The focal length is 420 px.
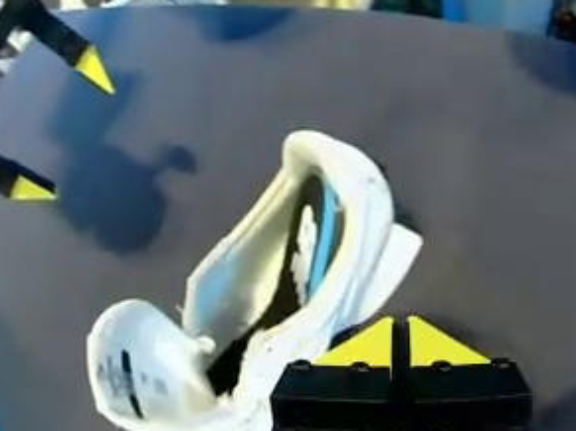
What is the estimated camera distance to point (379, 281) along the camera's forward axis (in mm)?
278

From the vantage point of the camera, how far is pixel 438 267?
0.29 metres

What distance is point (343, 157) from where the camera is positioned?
21.7 cm

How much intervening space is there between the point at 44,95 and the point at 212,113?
40.3 cm

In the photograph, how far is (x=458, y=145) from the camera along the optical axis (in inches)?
12.44

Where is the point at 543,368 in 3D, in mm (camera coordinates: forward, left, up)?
(233, -163, -112)

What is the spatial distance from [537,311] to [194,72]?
43.2cm

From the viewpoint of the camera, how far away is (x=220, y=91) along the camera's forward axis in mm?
441

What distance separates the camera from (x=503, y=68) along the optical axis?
325 millimetres

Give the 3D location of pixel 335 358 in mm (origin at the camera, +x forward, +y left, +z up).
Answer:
(92, -9, -33)

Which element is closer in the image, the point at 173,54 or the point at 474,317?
the point at 474,317

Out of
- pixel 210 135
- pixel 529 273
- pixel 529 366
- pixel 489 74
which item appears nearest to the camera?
pixel 529 366

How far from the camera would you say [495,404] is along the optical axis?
68mm

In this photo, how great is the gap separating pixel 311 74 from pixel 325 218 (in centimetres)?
22.8

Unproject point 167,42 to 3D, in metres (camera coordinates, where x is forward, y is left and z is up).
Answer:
(0.524, 0.176, 0.225)

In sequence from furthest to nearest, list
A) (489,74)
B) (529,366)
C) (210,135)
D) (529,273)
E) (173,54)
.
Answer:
(173,54) > (210,135) > (489,74) > (529,273) > (529,366)

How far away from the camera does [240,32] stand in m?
0.47

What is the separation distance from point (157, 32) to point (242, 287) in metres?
0.44

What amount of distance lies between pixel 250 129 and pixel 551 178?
0.906ft

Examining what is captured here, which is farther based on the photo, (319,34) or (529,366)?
(319,34)

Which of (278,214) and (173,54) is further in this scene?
(173,54)

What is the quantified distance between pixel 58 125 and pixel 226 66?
0.981 ft

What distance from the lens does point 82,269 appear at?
1.382 ft
